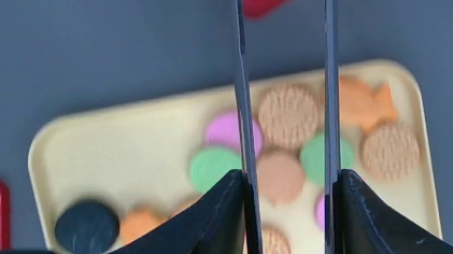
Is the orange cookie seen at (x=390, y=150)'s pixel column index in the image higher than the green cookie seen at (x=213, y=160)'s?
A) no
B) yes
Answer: B) yes
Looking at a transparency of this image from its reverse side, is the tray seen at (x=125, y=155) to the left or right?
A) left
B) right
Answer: B) right
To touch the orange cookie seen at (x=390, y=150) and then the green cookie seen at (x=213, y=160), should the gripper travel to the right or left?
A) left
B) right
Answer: A) left
